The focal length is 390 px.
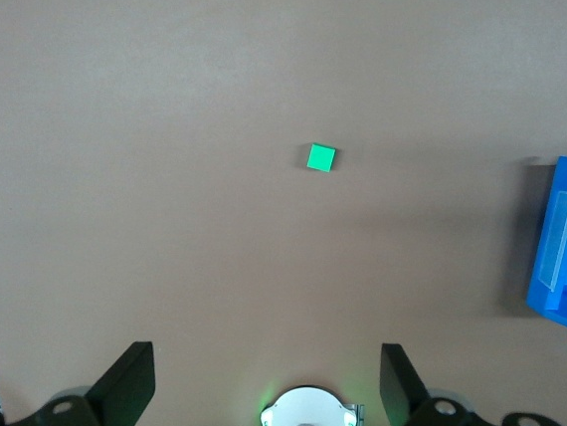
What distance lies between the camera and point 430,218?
24.62 inches

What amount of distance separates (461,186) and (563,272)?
196mm

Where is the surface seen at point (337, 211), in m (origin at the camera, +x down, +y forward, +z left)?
(-0.002, 0.638, -0.090)

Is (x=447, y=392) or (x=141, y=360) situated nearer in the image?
(x=141, y=360)

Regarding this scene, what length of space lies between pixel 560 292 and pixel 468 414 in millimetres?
607

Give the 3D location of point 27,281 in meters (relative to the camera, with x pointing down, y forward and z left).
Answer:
(0.129, 0.732, 0.484)

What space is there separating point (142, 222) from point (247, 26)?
1.194 ft

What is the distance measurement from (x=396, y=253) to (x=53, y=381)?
737 millimetres

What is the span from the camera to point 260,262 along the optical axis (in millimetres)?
675

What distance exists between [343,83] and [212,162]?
24.2 centimetres

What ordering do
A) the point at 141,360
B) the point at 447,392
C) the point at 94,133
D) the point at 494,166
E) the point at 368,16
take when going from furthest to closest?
the point at 447,392, the point at 94,133, the point at 494,166, the point at 368,16, the point at 141,360

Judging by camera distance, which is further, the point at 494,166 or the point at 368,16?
the point at 494,166

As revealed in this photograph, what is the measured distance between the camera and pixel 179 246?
26.84 inches

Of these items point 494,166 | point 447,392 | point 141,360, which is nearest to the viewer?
point 141,360

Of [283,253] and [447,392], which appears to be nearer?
[283,253]

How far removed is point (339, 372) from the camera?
720 mm

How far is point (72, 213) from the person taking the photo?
0.685 m

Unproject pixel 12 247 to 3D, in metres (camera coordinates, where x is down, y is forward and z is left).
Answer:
(0.063, 0.715, 0.499)

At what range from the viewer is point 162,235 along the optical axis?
2.230 feet

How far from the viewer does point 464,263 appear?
0.640 m

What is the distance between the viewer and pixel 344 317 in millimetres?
688

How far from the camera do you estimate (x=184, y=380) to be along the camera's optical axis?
760 mm

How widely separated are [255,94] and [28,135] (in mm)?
391
